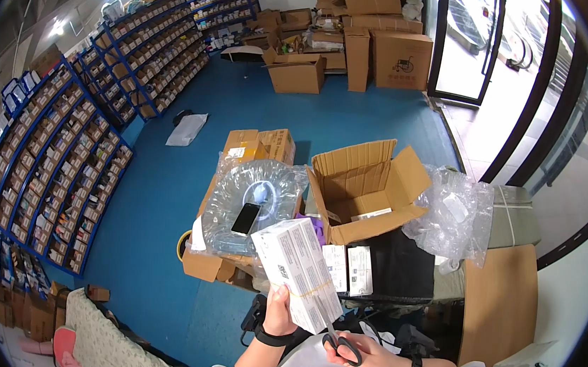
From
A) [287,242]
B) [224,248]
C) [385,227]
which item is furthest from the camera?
[224,248]

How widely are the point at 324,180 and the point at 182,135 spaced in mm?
2167

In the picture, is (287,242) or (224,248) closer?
(287,242)

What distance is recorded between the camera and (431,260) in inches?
24.80

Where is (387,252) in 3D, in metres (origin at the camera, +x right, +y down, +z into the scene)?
(0.329, 0.242, 0.681)

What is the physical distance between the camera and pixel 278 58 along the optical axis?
2418 mm

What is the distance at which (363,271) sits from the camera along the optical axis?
0.621 metres

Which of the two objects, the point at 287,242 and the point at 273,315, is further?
the point at 273,315

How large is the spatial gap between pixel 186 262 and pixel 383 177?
3.281ft

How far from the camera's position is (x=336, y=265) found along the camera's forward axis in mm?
643

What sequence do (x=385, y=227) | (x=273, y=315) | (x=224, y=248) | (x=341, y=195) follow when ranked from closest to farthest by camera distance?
(x=273, y=315) < (x=385, y=227) < (x=224, y=248) < (x=341, y=195)

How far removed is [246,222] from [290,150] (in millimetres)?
858

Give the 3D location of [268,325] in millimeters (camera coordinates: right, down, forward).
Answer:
(-37, 219, 281)

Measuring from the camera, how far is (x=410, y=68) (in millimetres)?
2042

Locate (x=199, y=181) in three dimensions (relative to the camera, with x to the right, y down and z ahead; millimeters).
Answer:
(-955, -18, 2065)

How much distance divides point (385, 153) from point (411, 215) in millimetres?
230

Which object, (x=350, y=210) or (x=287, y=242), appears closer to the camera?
(x=287, y=242)

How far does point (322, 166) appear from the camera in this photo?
2.106ft

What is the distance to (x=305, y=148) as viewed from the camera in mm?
2117

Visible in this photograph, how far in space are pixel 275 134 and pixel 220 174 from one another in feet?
2.451

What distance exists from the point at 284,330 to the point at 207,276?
2.501ft

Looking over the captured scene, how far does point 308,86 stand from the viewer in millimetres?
2327

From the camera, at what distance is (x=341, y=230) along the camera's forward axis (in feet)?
1.782
